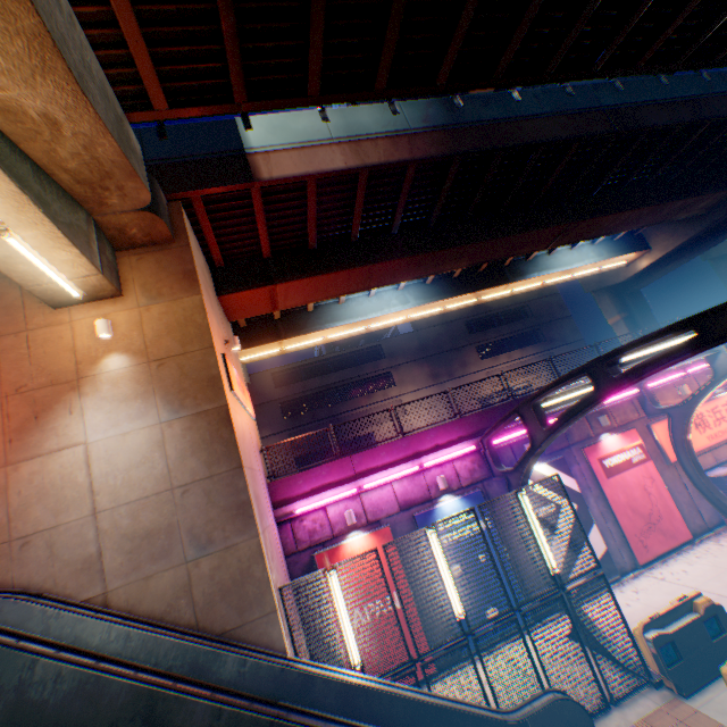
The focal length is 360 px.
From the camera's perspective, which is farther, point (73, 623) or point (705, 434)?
point (705, 434)

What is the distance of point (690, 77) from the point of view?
52.5ft

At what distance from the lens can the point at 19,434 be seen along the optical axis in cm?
777

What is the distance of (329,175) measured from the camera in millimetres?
11477

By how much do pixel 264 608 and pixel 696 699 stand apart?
362 inches

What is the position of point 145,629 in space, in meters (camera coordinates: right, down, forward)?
(-3.98, 4.87, 6.65)

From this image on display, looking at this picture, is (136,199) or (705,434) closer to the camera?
(136,199)

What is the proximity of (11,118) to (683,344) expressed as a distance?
35.8 ft

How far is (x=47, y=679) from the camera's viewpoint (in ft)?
15.7

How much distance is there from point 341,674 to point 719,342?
869 centimetres

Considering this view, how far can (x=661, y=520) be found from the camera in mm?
13664

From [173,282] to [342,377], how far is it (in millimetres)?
26302

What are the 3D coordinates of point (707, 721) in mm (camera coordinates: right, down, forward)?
(6654, 6940, 7039)

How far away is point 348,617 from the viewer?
7762 millimetres

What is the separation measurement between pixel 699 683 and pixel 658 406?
9036 millimetres

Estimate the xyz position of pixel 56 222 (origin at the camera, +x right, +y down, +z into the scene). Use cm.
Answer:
(-558, -257, 660)

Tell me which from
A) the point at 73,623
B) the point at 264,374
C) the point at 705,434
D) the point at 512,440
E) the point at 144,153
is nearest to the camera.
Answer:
the point at 73,623

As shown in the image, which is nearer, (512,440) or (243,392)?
(243,392)

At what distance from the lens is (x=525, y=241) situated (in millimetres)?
17141

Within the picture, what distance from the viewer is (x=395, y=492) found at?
41.4 feet

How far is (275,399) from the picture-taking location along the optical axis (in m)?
33.6

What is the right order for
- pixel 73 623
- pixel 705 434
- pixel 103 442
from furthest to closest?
pixel 705 434 → pixel 103 442 → pixel 73 623

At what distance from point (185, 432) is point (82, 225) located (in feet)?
16.1
